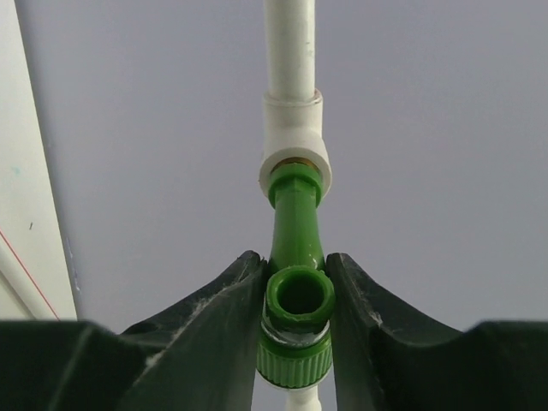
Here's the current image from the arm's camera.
What's the distance to the spot at (201, 265) from the camera position? I need it in cm. Digits only.
67.7
Give me the range from the camera to the spot at (527, 227). I need it in cm. Digits only.
65.8
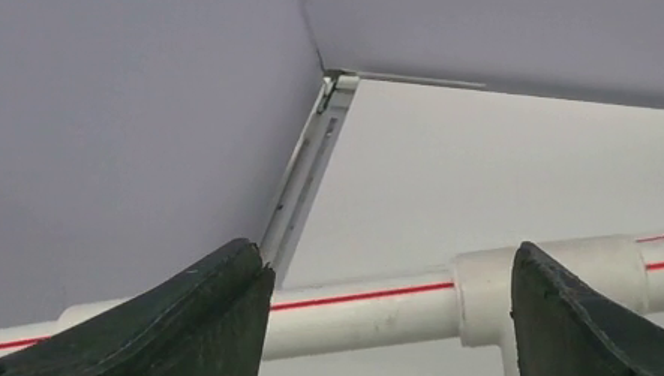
What's the distance to the spot at (146, 47) from the camera position? I need it in cm. Digits only.
53.9
Give me the range from the camera to the spot at (657, 29). I need it in cm. Digits only.
63.2
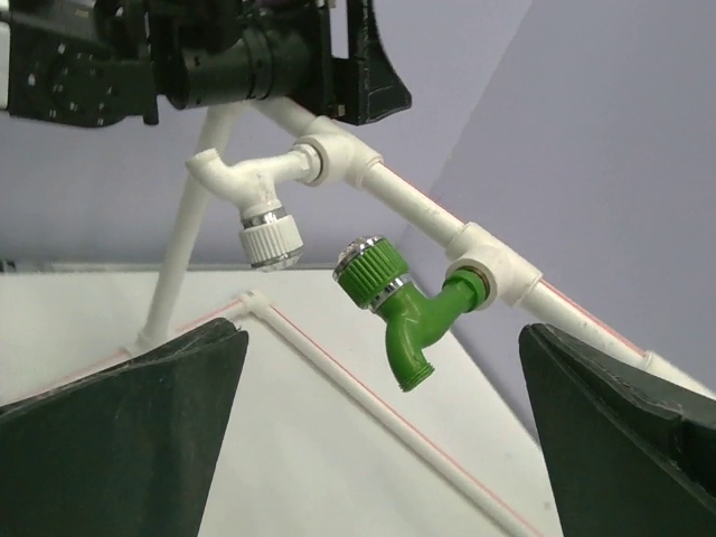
What's the distance to the spot at (482, 106) from the camera position? I need it in cm. Digits only.
88.5
Give me the range from the camera to the spot at (359, 431). I need it in cm. Digits only.
66.9
